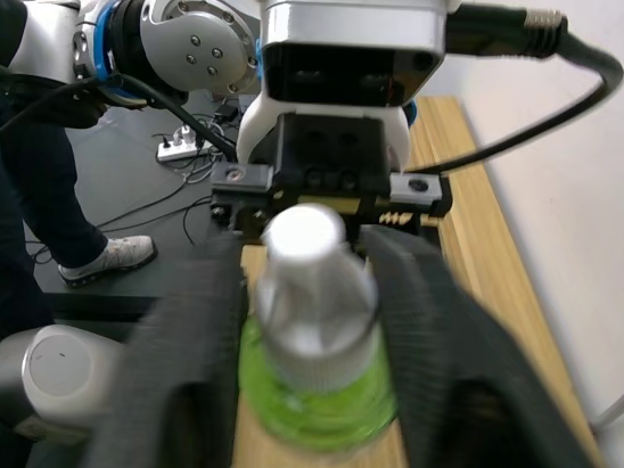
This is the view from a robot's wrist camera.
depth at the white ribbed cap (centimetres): 8
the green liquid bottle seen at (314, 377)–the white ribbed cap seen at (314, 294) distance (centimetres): 2
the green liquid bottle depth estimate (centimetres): 9
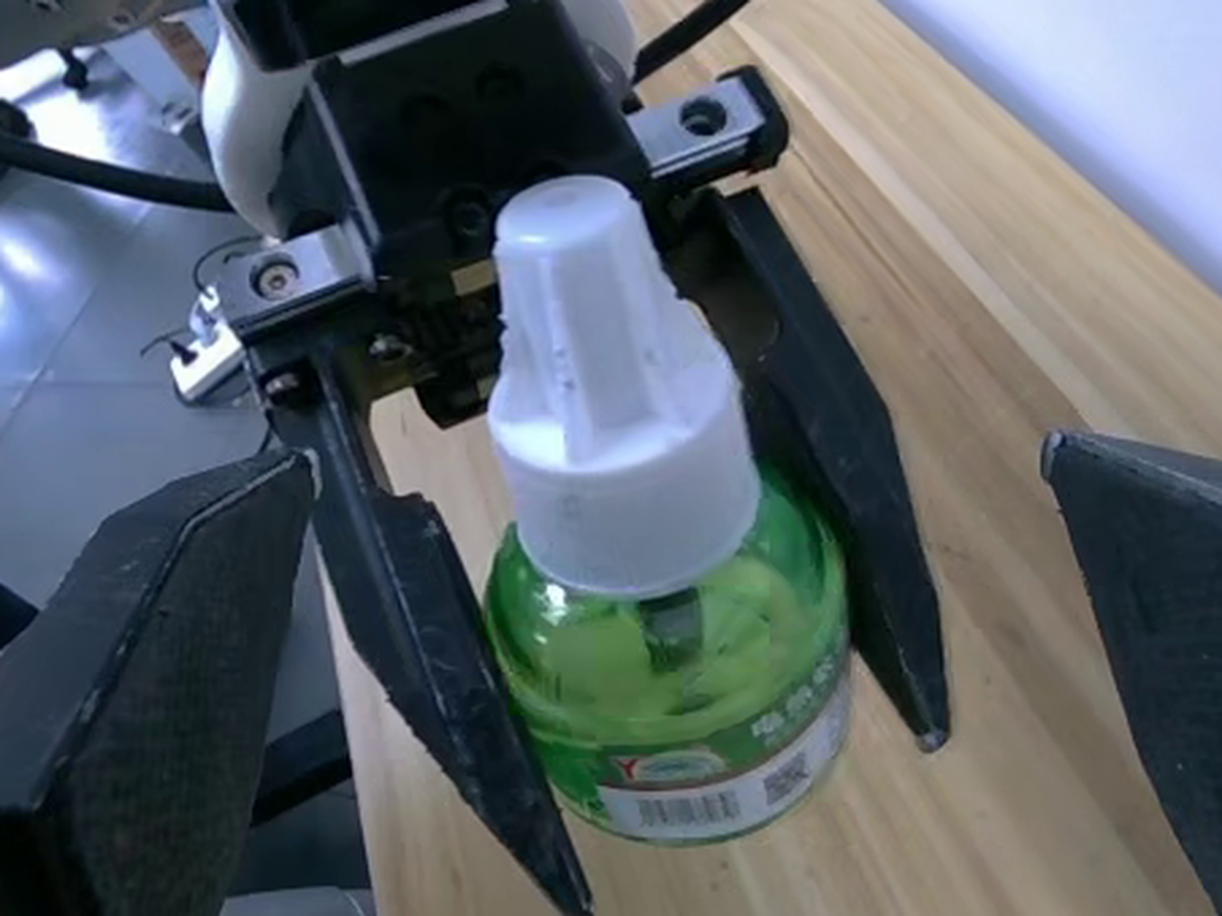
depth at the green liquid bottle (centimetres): 11
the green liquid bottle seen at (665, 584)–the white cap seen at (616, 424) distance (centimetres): 2
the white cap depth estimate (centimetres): 10
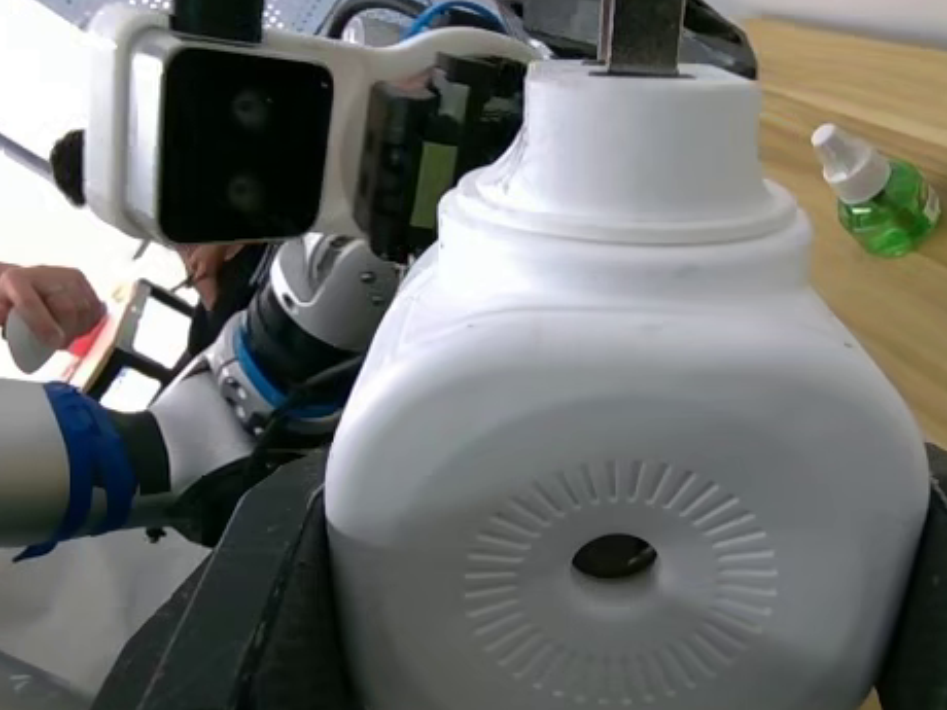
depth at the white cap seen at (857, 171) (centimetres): 38
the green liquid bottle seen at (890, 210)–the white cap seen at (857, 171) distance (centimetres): 3
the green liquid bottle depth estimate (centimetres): 39
